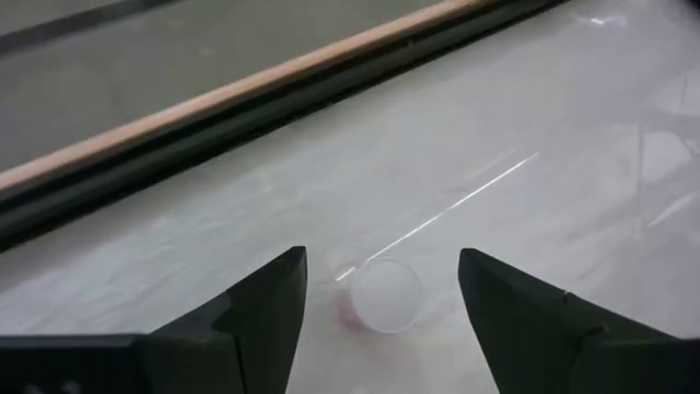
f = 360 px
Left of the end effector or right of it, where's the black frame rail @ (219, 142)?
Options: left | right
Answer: left
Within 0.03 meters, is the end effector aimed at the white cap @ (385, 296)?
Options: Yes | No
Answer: No
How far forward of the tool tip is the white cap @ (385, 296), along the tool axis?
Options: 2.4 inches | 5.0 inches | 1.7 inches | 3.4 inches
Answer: 2.4 inches
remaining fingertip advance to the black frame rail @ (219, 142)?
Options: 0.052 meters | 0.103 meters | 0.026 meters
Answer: 0.103 meters
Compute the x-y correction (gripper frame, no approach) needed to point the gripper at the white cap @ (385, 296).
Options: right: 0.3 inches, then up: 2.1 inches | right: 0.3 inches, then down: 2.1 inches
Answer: right: 0.3 inches, then down: 2.1 inches
